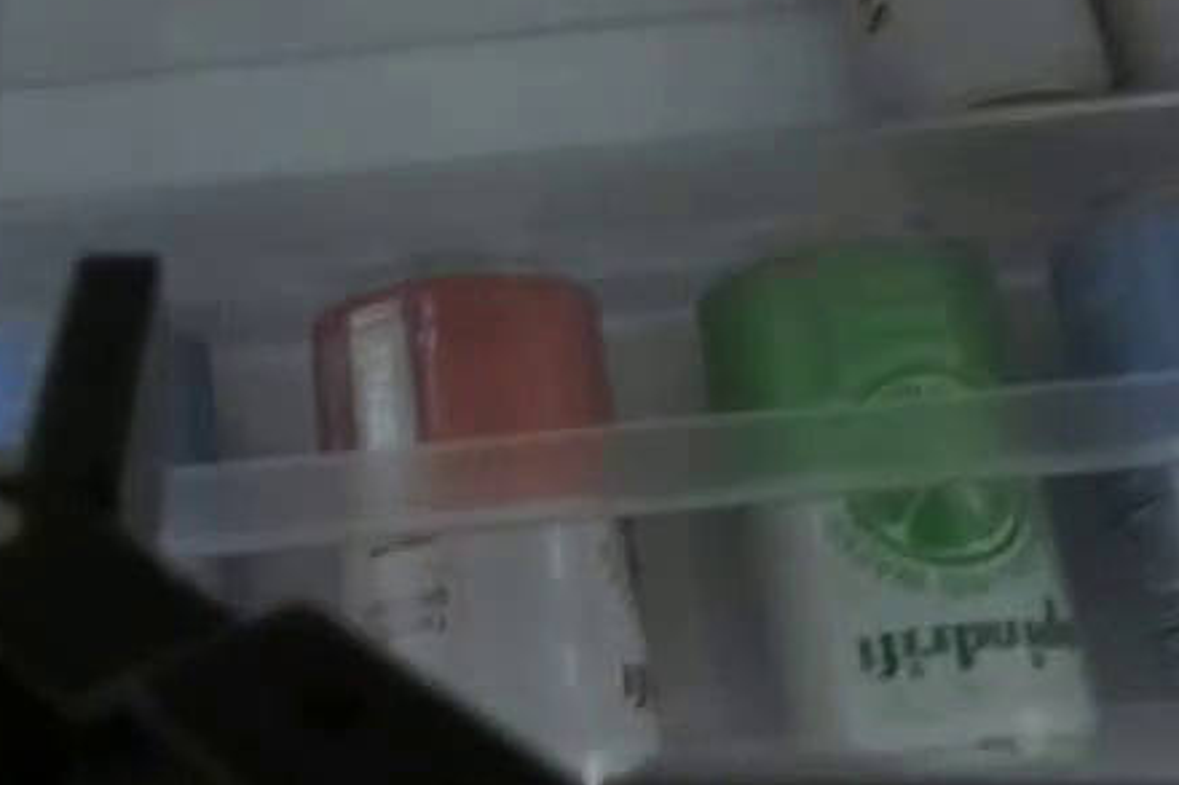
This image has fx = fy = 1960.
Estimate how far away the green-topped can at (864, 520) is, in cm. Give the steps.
True span ≈ 5.9 cm
Edges: (755, 547), (1033, 480)
Apparent span = √((1033 − 755)² + (547 − 480)²) = 286 px
Depth = focal length × true span ÷ apparent span = 1960 × 5.9 ÷ 286 = 40.4 cm
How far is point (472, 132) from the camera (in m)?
0.529
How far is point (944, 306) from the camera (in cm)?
43.2
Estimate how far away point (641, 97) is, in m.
0.525
